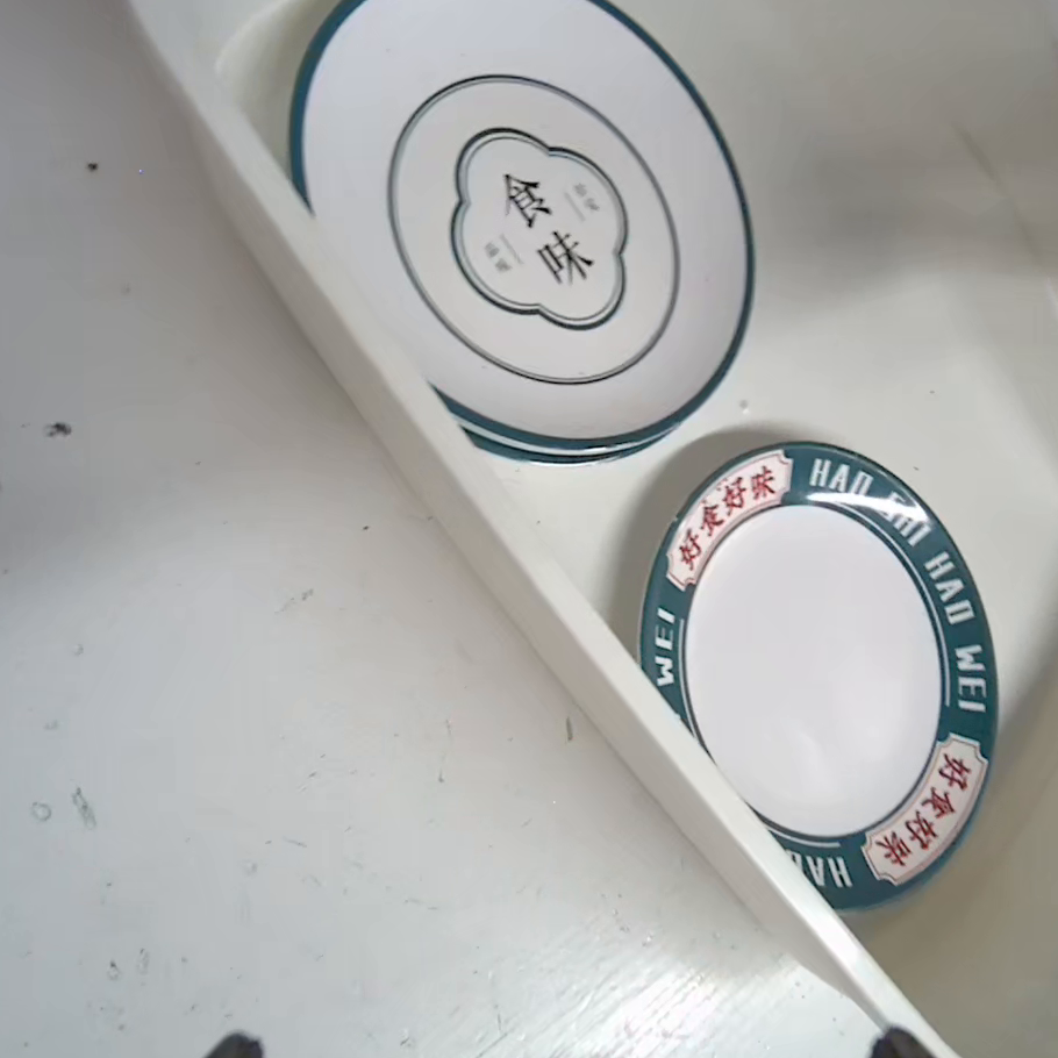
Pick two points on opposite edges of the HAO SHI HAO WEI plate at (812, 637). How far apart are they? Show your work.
Actual size ≈ 17.9 cm
Opposite edges: (705, 484), (968, 825)
Apparent size = √((968 − 705)² + (825 − 484)²) = 431 px
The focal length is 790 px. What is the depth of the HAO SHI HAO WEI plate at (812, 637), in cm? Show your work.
Depth = focal length × actual size ÷ apparent size = 790 × 17.9 ÷ 431 = 32.8 cm
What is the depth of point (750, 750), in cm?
32.1
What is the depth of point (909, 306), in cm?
38.4
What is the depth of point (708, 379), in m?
0.31
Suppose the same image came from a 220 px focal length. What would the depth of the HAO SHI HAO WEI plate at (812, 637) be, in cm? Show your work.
Depth = focal length × actual size ÷ apparent size = 220 × 17.9 ÷ 431 = 9.1 cm
